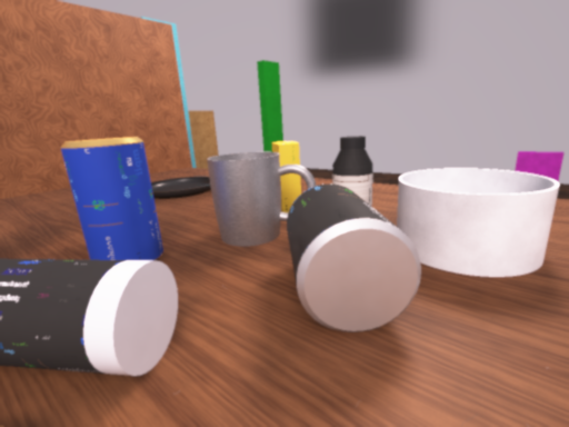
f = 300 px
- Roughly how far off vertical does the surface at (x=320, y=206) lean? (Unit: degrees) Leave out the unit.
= 66
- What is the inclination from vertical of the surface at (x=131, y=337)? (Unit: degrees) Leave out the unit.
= 0
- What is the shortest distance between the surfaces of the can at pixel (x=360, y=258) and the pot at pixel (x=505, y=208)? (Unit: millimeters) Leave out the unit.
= 38
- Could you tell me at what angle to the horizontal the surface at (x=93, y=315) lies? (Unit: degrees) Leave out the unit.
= 56
